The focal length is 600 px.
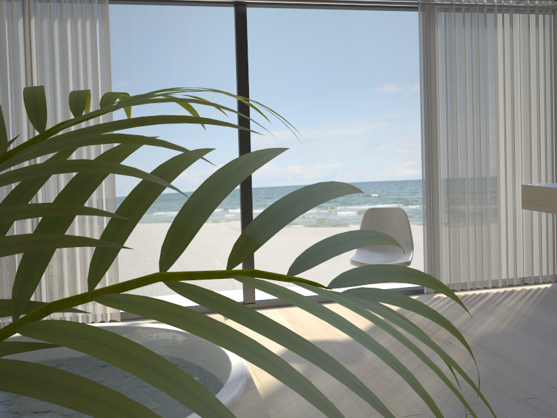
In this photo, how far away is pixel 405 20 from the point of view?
14.0m

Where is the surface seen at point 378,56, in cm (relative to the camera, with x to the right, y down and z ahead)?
(241, -365, 1418)

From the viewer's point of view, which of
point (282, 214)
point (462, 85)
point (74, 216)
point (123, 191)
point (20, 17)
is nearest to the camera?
point (74, 216)

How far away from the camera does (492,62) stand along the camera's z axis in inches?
167

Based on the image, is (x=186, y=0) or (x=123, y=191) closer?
(x=186, y=0)

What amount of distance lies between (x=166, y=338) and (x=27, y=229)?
117 centimetres

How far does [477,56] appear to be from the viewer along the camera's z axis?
13.7 feet

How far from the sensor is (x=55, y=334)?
287mm

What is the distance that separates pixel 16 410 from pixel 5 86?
193 cm

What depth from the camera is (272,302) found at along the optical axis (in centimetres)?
415

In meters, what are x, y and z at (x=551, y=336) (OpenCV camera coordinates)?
(1.51, 0.70, 3.37)

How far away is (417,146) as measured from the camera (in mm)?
14337

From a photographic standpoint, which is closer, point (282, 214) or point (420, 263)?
point (282, 214)

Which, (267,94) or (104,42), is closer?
(104,42)

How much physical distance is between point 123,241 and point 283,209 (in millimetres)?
110

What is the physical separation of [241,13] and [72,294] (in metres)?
2.11

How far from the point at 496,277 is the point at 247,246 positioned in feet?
14.3

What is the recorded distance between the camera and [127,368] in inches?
10.1

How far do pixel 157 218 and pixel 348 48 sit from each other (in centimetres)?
605

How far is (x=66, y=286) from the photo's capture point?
12.3ft

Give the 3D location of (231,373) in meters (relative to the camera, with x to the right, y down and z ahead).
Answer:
(-0.19, 0.68, 2.56)

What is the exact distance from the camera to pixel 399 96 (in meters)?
14.2

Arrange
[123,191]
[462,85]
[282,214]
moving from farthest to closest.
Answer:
[123,191], [462,85], [282,214]
